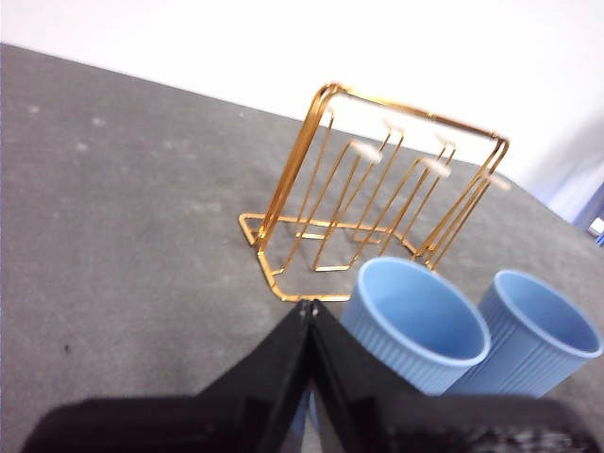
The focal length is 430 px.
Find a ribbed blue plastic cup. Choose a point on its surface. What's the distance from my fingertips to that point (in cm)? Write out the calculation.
Where the fingertips would meet: at (308, 313), depth ~ 13.3 cm
Ribbed blue plastic cup: at (406, 313), depth ~ 29.4 cm
Forward = object depth - fingertip depth = 29.4 - 13.3 = 16.1 cm
Right of the fingertips ~ 6.7 cm
Down from the fingertips ~ 3.3 cm
Distance = sqrt(forward**2 + right**2 + down**2) = sqrt(16.1**2 + 6.7**2 + 3.3**2) = 17.7 cm
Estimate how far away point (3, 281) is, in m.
0.28
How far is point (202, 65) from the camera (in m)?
0.70
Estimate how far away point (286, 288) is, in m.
0.39
